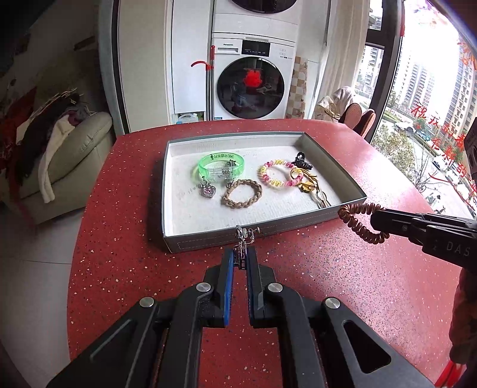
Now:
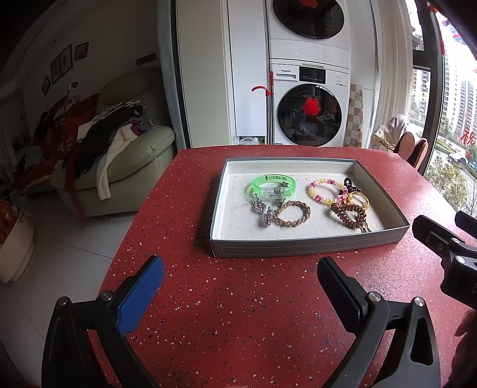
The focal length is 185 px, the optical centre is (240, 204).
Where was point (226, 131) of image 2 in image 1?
[164, 110]
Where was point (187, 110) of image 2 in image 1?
[124, 92]
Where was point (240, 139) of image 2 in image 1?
[178, 116]
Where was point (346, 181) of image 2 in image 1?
[299, 155]
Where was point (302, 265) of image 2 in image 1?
[263, 247]
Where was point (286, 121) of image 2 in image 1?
[226, 94]
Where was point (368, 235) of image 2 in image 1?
[325, 211]
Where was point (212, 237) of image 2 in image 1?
[165, 233]
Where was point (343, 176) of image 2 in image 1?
[292, 149]
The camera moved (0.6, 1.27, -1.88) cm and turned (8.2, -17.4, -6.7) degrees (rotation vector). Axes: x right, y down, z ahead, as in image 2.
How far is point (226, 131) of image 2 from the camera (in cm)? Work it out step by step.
Same point in image 1: (164, 110)
Lens distortion: too large to triangulate
Depth by eye ≈ 103.2 cm
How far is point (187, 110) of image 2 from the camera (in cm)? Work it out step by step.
Same point in image 1: (124, 92)
Lens distortion: too large to triangulate
Depth by eye ≈ 95.9 cm
